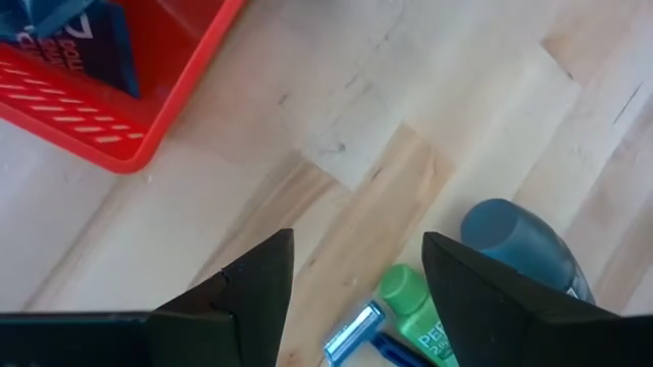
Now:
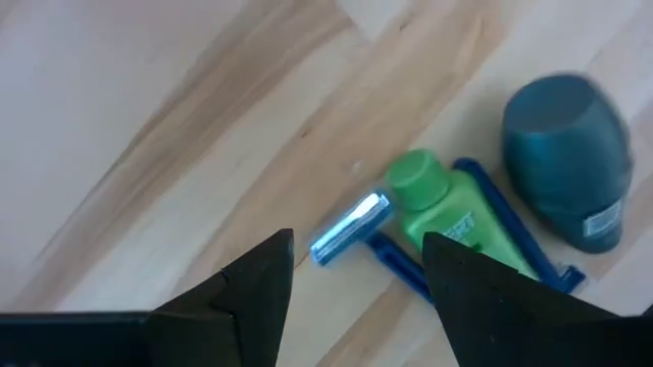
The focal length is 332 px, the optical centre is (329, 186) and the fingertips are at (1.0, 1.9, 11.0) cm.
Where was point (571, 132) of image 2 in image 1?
[511, 241]
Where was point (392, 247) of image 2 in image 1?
[391, 344]
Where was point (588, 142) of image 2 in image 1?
[526, 247]
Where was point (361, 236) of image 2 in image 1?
[366, 337]
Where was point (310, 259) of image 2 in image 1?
[326, 361]
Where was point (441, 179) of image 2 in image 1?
[419, 288]
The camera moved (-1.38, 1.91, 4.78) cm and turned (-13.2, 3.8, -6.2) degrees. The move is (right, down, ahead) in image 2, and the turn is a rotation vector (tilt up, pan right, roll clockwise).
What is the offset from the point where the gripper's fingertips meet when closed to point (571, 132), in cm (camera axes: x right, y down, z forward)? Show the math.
In image 1: (511, 241)
Lens distortion: small
With the camera's turn undone = (511, 241) rotated by (13.2, -3.8, 6.2) degrees = (478, 181)
Disparity in x = 478 − 571 = -93 px
Pixels from centre = 478 − 329 = 149 px
Depth = (focal length × move right − pixels from centre × move ahead) ÷ disparity = (332 × (-1.38) − 149 × 4.78) ÷ (-93) = (-458.16 − 712.22) ÷ (-93) = -1170.38 ÷ (-93) = 12.6 cm
Right of the camera ≈ 9.4 cm
Down from the camera ≈ -2.1 cm
Offset = (right, down, depth) − fingertips = (9.4, -2.1, 12.6) − (1.0, 1.9, 11.0) = (8.4, -4.0, 1.6) cm
Between the fingers? no
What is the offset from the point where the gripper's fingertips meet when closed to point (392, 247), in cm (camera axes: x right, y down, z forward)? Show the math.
In image 1: (391, 344)
Lens distortion: small
With the camera's turn undone = (391, 344) rotated by (13.2, -3.8, 6.2) degrees = (353, 261)
Disparity in x = 353 − 392 = -39 px
Pixels from centre = 353 − 329 = 24 px
Depth = (focal length × move right − pixels from centre × move ahead) ÷ disparity = (332 × (-1.38) − 24 × 4.78) ÷ (-39) = (-458.16 − 114.72) ÷ (-39) = -572.88 ÷ (-39) = 14.7 cm
Right of the camera = (x − centre x) × depth ÷ focal length = (392 − 329) × 14.7 ÷ 332 = 2.8 cm
Down from the camera = (y − centre y) × depth ÷ focal length = (247 − 186) × 14.7 ÷ 332 = 2.7 cm
Offset = (right, down, depth) − fingertips = (2.8, 2.7, 14.7) − (1.0, 1.9, 11.0) = (1.8, 0.8, 3.7) cm
Between the fingers? no
